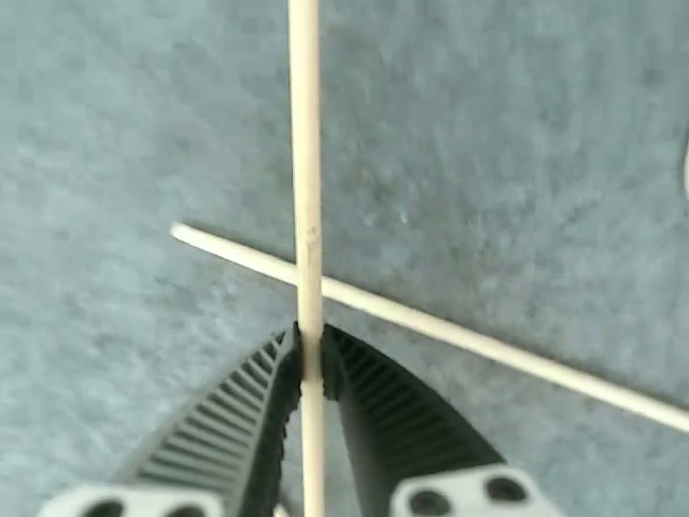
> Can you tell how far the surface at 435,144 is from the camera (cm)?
Maybe 14.8 cm.
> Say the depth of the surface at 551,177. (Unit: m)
Estimated at 0.150 m.
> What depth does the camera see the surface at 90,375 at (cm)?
It's roughly 16.1 cm from the lens.
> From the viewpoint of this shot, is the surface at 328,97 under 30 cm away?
yes
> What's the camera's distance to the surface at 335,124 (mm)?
I'd estimate 146 mm.
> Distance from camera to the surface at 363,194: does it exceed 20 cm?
no
